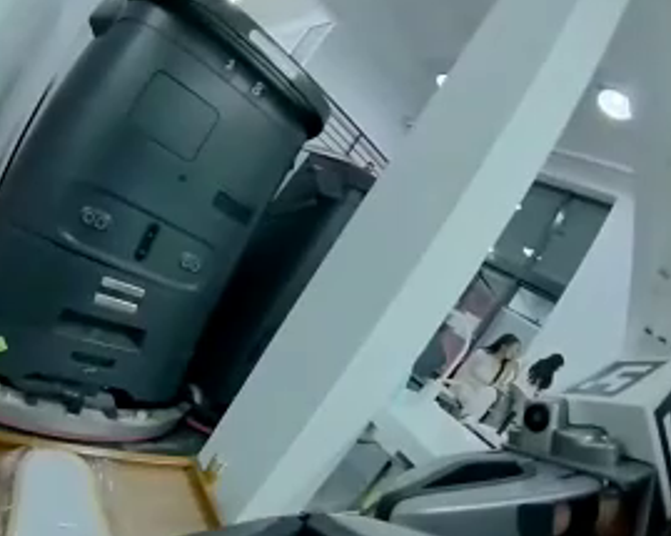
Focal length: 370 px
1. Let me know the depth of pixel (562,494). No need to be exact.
13 centimetres
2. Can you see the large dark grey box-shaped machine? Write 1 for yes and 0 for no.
1
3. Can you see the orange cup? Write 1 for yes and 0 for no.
0
